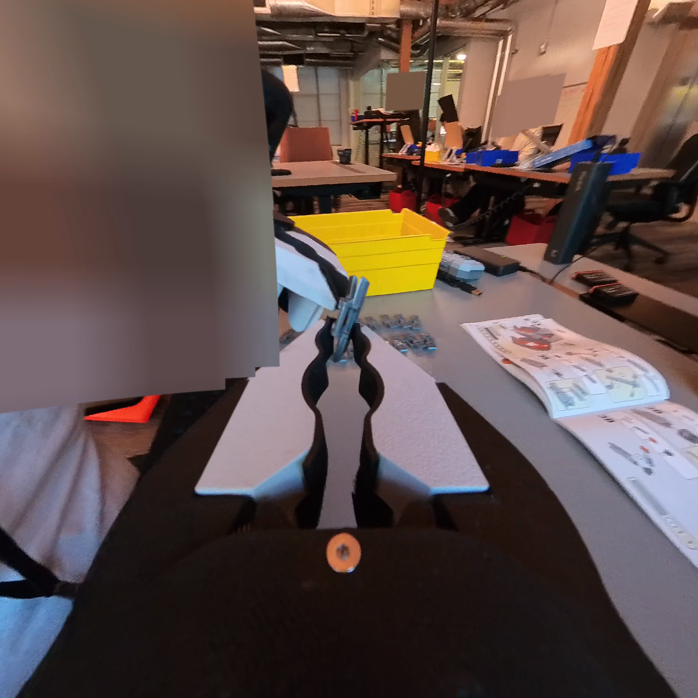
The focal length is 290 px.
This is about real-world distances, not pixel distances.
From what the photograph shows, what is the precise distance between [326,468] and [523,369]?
24.6 cm

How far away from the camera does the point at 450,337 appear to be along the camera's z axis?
15.93 inches

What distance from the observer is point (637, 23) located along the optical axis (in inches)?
89.38

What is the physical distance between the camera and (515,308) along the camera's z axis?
46.7cm

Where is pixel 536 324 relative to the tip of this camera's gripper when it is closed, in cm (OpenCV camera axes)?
(27.1, -2.2, 26.9)

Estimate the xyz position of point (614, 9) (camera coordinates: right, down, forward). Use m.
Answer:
(2.069, -2.644, 2.281)

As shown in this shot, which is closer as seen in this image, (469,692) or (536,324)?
(469,692)

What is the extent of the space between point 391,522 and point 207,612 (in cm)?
19.7

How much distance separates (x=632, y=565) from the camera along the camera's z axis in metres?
0.187

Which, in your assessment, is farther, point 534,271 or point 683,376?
point 534,271

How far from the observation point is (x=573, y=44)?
177.40 inches

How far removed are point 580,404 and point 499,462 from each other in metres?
0.288

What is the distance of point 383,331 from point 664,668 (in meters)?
0.353

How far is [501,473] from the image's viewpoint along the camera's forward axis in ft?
0.219

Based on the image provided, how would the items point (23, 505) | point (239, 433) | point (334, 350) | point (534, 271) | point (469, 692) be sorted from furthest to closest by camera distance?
point (534, 271)
point (23, 505)
point (334, 350)
point (239, 433)
point (469, 692)

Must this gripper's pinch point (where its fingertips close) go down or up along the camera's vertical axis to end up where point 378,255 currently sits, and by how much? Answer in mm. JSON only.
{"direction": "up", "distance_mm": 137}

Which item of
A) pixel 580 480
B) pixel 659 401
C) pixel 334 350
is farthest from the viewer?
pixel 659 401

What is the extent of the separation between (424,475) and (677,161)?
11.694 feet

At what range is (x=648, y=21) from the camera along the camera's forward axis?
393.7 cm

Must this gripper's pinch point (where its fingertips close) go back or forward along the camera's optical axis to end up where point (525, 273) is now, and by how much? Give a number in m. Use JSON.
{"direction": "forward", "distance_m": 0.429}

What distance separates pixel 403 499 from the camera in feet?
0.227

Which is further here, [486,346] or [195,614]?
[486,346]

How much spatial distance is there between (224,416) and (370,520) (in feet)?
0.582

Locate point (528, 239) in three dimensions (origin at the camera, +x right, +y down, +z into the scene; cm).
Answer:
(169.4, -104.0, 277.0)

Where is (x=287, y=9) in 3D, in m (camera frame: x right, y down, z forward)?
(-0.969, -5.363, 4.632)

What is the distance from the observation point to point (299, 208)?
186.9cm

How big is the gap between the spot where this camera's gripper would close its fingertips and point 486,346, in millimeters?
294
